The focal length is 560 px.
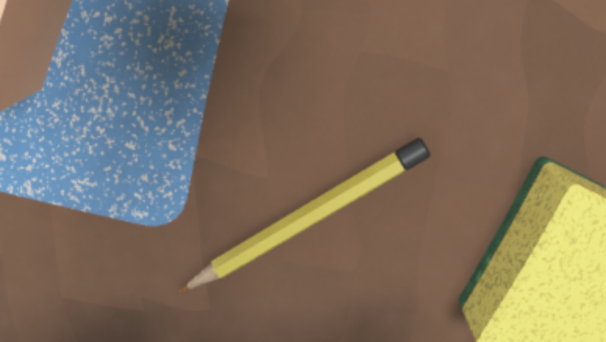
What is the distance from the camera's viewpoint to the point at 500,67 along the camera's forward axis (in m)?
0.182

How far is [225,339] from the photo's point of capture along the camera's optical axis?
0.719 ft

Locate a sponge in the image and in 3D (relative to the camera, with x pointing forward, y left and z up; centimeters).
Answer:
(594,283), at (17.6, -10.4, -3.8)

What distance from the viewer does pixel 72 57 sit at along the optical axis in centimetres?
17.8

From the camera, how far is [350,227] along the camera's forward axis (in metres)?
0.202

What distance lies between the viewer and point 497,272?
19.1cm

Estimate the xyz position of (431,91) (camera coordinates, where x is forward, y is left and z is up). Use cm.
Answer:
(18.5, -4.4, 2.8)

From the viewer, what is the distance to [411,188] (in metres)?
0.197

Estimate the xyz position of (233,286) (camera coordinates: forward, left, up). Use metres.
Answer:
(0.210, 0.027, -0.045)

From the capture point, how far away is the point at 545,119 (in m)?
0.188

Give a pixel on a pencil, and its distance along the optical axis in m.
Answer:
(314, 211), 0.192 m

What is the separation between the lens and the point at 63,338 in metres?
0.219
